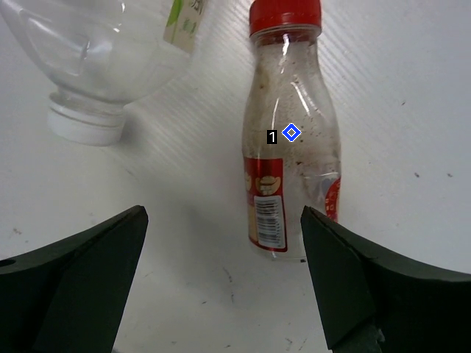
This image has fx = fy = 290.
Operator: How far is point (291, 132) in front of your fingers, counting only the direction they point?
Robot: 39 millimetres
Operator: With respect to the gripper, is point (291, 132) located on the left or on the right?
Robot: right
